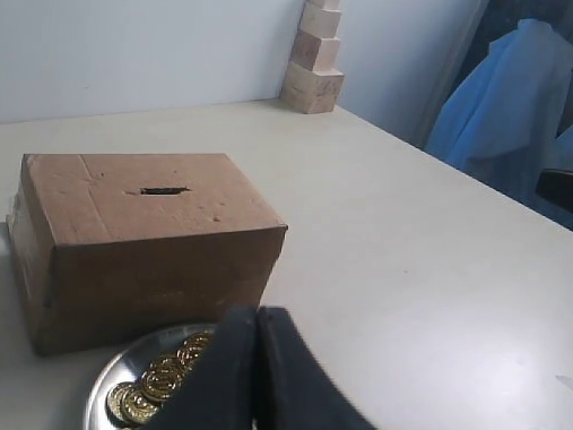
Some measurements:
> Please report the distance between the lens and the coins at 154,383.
41.3 centimeters
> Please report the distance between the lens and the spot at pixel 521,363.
57.4 centimeters
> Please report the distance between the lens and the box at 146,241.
40.3 centimeters
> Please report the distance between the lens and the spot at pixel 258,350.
9.8 centimeters
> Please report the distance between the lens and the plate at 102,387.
39.5 centimeters
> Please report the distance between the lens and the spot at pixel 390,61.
132.1 centimeters
